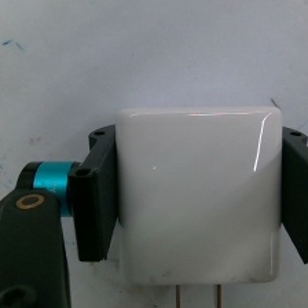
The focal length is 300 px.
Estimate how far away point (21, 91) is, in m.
0.106
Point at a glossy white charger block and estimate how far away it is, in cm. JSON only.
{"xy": [195, 206], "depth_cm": 7.3}
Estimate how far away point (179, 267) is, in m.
0.074
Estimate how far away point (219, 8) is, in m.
0.105
